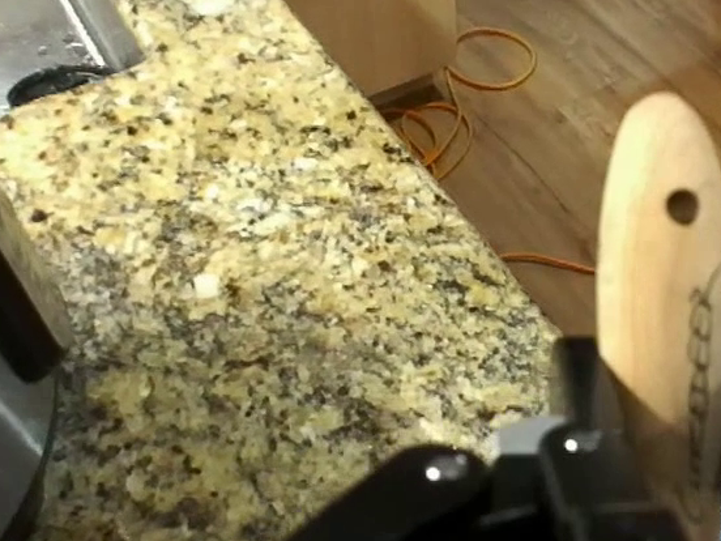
1. How far off is pixel 34,442 from whoever took this picture? Measure in cm. Digits only.
37.3
2. Is the separation between pixel 84,495 and the camera under 60 cm? Return a boolean.
true
3. Answer this for the image: pixel 145,444 closer to the camera than pixel 370,218? Return a boolean.
true
4. What is the distance between the camera and pixel 81,507? Measure in cm. Digits only.
40.8
5. How distant is pixel 81,507 from pixel 370,218? Measure in cm. Digits only.
19.4
6. Pixel 16,111 and pixel 563,442: which of them is farther from the lens?
pixel 16,111
